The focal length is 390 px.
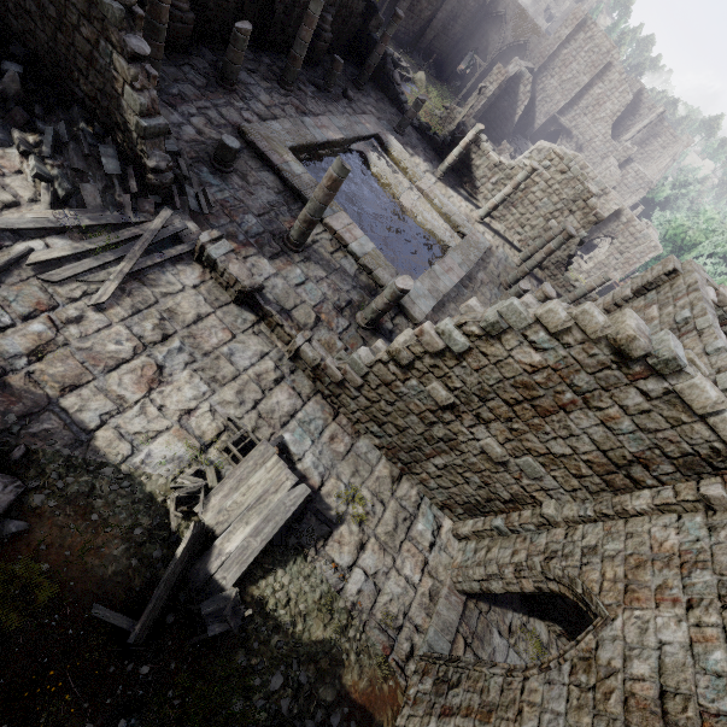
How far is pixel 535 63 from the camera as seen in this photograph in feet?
143

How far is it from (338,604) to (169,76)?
55.7 feet

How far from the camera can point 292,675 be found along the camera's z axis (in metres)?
7.09

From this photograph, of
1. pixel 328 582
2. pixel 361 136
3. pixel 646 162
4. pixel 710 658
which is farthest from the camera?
pixel 646 162

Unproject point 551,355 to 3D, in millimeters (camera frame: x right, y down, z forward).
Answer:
(3339, -154, 6903)

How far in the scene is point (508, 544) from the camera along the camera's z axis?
30.1 feet

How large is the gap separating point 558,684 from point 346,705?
3881mm

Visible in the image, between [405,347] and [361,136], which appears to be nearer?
[405,347]

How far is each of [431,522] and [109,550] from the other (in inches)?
291

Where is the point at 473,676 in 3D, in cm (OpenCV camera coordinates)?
(204, 584, 729)

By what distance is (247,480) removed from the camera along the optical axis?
7741 millimetres

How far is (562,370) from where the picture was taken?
6.94 metres

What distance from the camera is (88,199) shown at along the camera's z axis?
9003 mm

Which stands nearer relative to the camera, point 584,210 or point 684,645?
point 684,645

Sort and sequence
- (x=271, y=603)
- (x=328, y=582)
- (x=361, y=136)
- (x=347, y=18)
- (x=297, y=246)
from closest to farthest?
(x=271, y=603)
(x=328, y=582)
(x=297, y=246)
(x=361, y=136)
(x=347, y=18)

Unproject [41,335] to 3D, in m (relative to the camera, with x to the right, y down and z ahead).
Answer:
(-6.23, -0.54, 7.37)

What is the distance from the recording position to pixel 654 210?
5102 centimetres

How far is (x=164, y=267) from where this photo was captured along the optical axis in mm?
9573

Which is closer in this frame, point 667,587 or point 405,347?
point 667,587

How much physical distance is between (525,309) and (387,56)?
23811mm

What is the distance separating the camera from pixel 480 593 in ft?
31.0

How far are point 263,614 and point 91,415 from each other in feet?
16.4

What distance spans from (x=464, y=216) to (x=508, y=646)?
19.8 m
